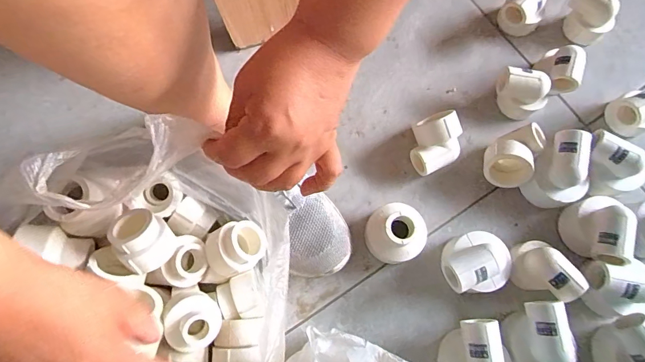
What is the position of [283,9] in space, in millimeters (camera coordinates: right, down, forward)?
(-48, -212, 483)

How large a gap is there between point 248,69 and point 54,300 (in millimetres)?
178

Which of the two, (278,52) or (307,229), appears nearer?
(278,52)

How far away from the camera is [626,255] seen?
40.2cm

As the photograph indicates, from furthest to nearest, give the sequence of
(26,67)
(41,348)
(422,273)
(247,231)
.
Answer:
1. (26,67)
2. (422,273)
3. (247,231)
4. (41,348)

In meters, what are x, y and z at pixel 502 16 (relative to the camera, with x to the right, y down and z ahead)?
(0.230, -0.211, 0.499)

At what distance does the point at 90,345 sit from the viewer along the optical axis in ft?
0.722

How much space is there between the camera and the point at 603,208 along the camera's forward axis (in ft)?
1.405

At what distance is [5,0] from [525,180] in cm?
46.8

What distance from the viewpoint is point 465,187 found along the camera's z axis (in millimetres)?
467

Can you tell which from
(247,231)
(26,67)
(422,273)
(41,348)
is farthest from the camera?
(26,67)

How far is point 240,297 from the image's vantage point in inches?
15.25

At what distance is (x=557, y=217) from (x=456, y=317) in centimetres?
17.8

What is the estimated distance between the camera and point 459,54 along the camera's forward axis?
520 mm

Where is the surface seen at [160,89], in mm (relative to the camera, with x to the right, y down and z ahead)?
(-112, -63, 270)

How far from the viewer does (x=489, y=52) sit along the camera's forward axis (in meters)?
0.515

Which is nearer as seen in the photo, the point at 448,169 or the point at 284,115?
the point at 284,115

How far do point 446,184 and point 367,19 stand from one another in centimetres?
28.5

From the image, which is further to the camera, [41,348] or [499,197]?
[499,197]

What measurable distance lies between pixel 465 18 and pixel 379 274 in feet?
1.208

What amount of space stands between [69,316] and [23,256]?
1.66 inches

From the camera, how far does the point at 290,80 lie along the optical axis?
240mm

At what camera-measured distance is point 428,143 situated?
1.479ft
